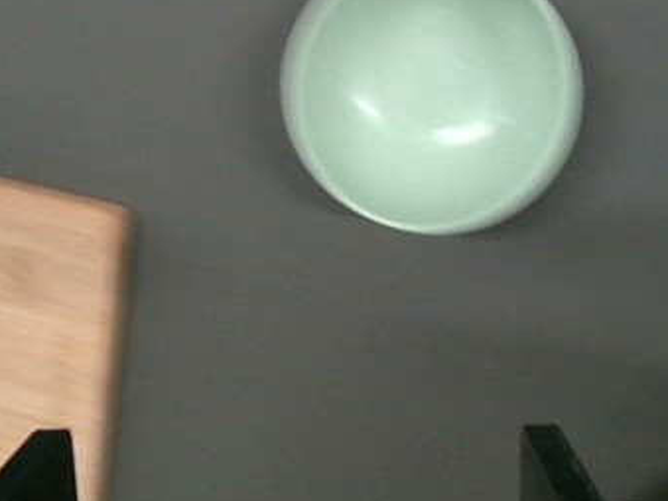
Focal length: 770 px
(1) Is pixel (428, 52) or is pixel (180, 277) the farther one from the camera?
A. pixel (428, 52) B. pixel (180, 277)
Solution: B
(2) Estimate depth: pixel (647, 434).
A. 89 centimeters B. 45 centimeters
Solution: B
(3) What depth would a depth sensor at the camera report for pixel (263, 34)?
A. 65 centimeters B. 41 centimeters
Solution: B
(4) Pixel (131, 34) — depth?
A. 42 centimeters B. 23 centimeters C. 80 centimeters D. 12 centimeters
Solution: A
